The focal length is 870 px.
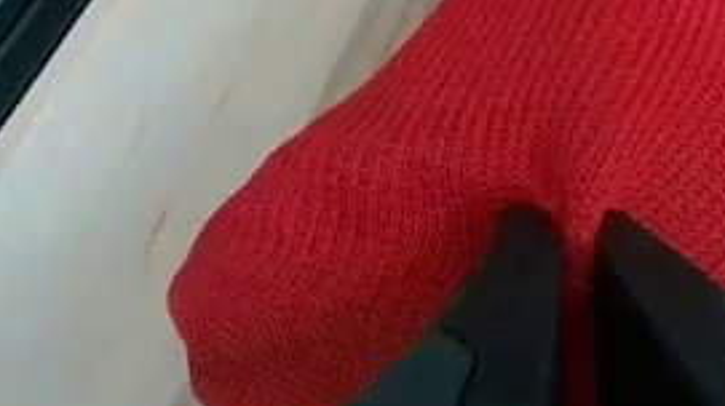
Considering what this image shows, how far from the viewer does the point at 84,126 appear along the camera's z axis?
188 millimetres

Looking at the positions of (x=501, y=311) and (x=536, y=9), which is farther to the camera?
(x=536, y=9)

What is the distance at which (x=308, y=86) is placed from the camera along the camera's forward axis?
0.181 metres

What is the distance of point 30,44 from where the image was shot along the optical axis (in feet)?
0.657

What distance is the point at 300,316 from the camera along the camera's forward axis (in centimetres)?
11.4

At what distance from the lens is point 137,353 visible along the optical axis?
163mm

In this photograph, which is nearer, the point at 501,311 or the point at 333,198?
the point at 501,311

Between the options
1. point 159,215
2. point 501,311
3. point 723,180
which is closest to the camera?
point 501,311

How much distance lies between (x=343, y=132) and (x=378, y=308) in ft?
0.079

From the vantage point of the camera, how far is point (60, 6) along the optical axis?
20.4 centimetres

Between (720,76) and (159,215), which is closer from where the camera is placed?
(720,76)

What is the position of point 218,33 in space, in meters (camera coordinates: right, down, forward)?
(-0.030, -0.037, 0.192)

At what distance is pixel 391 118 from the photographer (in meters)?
0.116

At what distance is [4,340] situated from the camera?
170mm

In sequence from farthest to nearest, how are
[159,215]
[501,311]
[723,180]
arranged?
1. [159,215]
2. [723,180]
3. [501,311]

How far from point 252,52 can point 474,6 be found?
0.250 ft

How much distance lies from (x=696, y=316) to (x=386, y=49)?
0.387 ft

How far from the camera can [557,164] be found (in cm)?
10.1

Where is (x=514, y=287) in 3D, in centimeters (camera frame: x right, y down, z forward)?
(1.5, 0.8, 8.2)

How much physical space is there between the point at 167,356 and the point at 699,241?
9.7cm

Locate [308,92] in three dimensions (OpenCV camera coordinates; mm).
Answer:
(-10, -23, 180)

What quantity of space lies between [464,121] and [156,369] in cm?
8.0

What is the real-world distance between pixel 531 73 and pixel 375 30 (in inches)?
3.13
